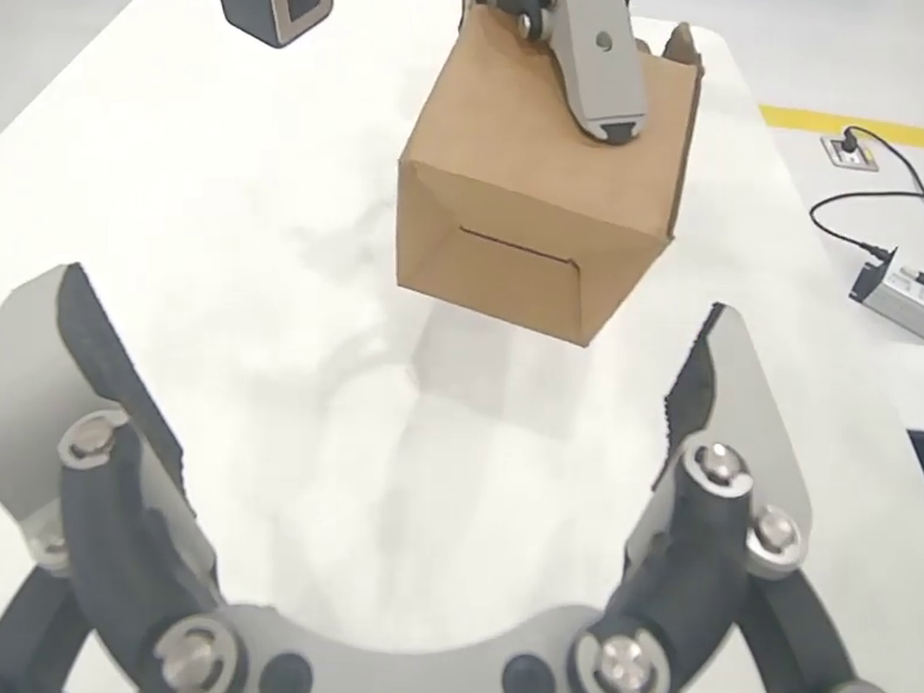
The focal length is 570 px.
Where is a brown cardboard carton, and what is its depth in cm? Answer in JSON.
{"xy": [526, 222], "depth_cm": 17.2}
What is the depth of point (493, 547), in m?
0.248
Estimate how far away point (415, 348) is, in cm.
31.3
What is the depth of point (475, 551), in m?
0.246
